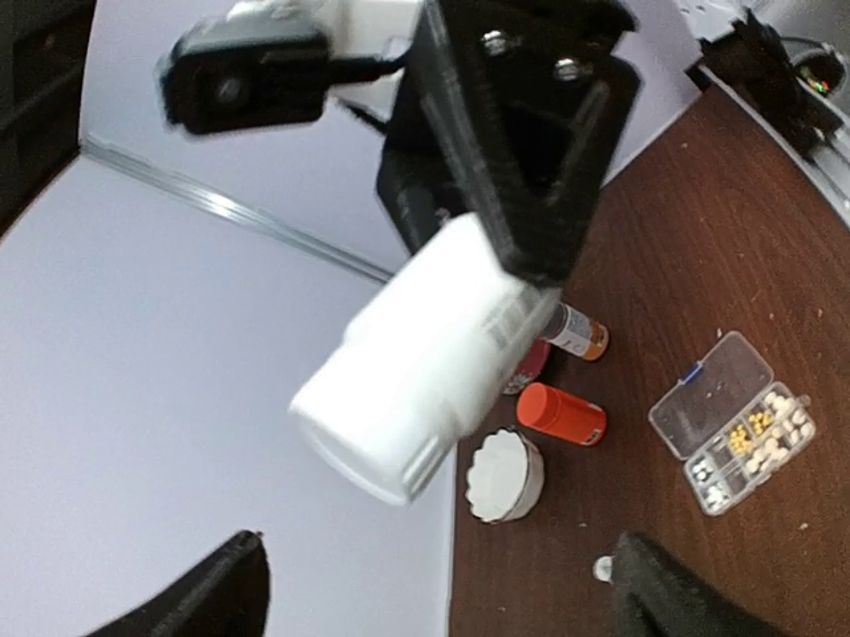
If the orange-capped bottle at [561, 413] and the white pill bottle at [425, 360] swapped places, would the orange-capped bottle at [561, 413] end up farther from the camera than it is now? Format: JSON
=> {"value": "no"}
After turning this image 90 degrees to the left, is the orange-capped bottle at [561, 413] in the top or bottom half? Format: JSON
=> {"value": "top"}
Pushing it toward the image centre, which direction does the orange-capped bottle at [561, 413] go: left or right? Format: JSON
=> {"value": "left"}
